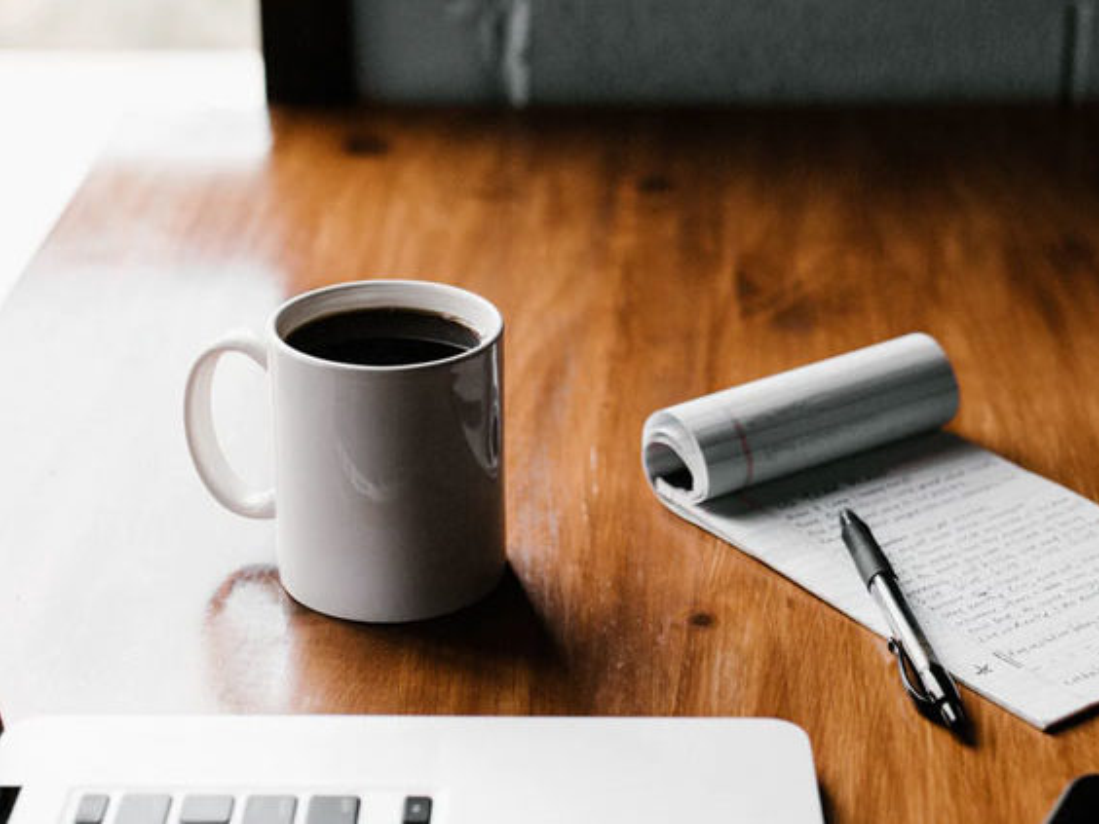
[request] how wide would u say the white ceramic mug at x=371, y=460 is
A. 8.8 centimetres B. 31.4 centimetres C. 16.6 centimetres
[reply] A
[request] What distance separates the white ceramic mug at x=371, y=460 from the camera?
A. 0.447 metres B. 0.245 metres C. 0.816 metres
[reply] C
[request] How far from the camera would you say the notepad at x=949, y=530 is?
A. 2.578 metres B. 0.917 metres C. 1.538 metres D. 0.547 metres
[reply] B
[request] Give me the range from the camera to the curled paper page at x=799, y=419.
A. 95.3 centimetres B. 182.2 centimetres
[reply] A
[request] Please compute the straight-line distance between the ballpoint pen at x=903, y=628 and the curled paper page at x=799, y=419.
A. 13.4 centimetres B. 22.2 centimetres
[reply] A
